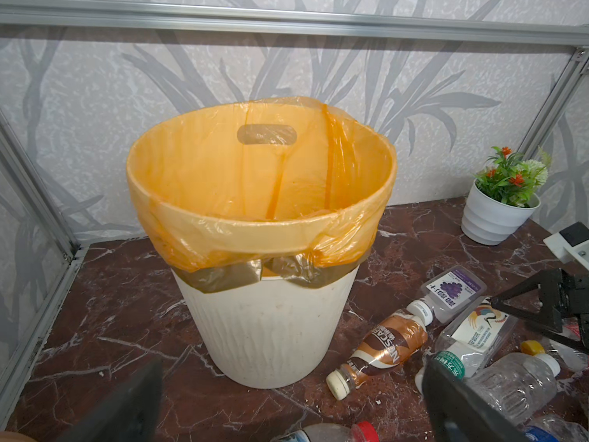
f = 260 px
Is the brown coffee bottle located at (384, 347) closer to the right or left edge of the photo? right
If only the left half of the picture were blacked out, would the brown coffee bottle located at (384, 347) be mostly blacked out too? no
